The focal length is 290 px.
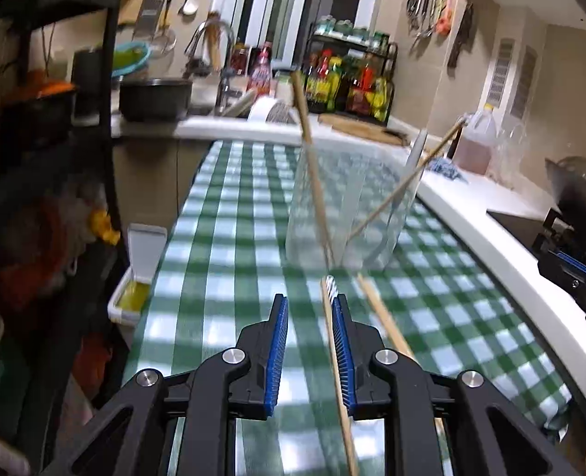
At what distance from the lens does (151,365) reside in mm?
207

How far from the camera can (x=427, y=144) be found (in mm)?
914

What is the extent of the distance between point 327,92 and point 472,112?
602 mm

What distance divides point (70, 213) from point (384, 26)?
1.500 m

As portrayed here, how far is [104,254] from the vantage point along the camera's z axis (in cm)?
74.9

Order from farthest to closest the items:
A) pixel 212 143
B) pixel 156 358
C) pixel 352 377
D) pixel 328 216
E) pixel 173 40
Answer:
pixel 173 40
pixel 212 143
pixel 328 216
pixel 156 358
pixel 352 377

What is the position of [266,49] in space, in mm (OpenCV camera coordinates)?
(-128, -815, 1037)

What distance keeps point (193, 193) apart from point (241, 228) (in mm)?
136

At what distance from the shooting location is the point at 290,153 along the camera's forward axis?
0.749m

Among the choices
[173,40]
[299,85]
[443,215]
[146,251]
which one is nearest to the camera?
[299,85]

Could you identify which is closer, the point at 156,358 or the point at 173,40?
the point at 156,358

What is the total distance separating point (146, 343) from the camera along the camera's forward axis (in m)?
0.224

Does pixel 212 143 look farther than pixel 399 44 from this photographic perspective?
No

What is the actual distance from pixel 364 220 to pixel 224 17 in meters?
1.333

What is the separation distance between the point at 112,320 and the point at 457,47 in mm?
1460

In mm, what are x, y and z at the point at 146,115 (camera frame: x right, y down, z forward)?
(-385, -312, 622)

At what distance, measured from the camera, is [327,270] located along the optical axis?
0.358 meters

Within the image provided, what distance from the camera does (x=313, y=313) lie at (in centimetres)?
29.4

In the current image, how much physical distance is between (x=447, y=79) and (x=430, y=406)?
42.19 inches

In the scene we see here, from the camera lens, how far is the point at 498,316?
31.6cm

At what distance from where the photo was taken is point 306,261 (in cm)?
35.5

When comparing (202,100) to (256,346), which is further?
(202,100)

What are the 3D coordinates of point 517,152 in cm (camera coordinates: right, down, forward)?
(74.2, -28.1, 69.9)
